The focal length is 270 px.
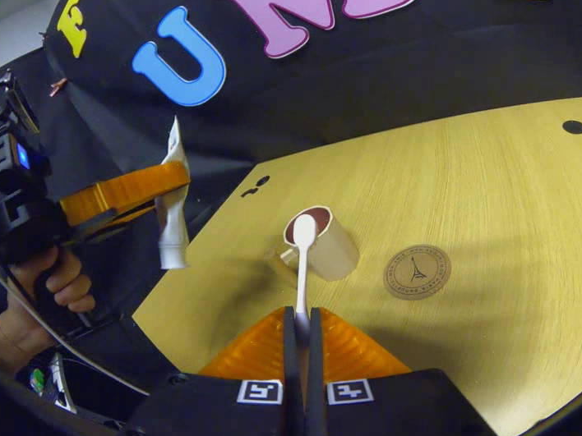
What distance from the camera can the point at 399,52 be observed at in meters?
0.410

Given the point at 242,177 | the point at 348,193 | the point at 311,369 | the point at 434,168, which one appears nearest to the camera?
the point at 311,369

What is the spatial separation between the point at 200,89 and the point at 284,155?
0.356 m

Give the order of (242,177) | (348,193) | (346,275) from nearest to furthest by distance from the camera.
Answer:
(346,275) < (348,193) < (242,177)

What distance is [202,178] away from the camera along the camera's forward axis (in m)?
0.975

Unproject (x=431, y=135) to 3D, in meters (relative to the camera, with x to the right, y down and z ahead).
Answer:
(0.312, -0.199, 0.501)

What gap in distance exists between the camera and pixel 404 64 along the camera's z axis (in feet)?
1.411

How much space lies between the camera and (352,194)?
20.82 inches

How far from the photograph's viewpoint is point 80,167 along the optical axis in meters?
0.839

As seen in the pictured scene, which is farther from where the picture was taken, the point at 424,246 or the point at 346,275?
the point at 346,275

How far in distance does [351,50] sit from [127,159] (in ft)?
3.330

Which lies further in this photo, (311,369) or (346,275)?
(346,275)

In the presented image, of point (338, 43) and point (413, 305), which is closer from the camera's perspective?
point (413, 305)

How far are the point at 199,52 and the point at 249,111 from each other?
24.1 centimetres

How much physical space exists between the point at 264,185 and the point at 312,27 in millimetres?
529

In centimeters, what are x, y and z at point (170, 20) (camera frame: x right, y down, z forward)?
(-31.2, -55.9, 44.2)

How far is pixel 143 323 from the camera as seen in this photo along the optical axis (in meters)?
0.639

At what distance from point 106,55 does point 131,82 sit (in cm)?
16.3

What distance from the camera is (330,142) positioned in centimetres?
72.5

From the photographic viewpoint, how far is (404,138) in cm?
55.6

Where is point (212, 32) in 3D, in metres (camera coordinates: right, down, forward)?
(-0.192, -0.502, 0.472)

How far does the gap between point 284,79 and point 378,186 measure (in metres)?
0.373

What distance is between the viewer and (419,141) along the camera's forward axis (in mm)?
515
